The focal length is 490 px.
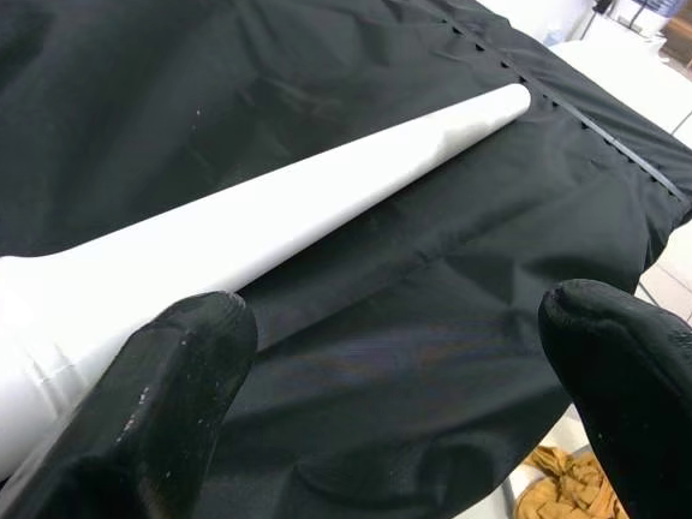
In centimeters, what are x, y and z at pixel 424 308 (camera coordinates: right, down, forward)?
(3.4, 2.1, 21.1)

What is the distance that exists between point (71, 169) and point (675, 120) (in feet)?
4.15

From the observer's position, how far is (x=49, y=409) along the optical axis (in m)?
0.12

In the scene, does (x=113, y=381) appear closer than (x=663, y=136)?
Yes

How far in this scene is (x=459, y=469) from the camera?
0.19m

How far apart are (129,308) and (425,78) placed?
0.31m

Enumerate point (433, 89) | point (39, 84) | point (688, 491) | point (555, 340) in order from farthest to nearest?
point (433, 89) → point (39, 84) → point (555, 340) → point (688, 491)

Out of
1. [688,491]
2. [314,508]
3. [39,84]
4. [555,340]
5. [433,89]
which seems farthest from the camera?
[433,89]

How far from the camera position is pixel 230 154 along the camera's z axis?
24.0 cm

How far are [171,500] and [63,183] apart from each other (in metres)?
0.17

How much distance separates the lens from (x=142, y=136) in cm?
22.8

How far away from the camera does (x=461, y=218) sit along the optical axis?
26.2cm

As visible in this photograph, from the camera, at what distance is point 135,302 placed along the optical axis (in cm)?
14.2

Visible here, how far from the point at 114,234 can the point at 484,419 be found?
0.16m

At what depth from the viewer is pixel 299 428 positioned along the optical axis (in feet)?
0.52

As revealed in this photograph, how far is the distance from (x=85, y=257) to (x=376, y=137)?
0.16m

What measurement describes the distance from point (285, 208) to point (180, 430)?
0.449 feet

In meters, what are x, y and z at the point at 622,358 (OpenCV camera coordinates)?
(0.042, 0.015, 0.073)

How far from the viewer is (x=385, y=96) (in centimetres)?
33.0

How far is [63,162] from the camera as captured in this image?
0.20 metres

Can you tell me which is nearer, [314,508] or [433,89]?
[314,508]

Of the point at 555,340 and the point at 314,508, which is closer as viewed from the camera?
the point at 555,340

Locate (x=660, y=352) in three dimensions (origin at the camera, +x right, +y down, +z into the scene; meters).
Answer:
(0.044, 0.013, 0.067)
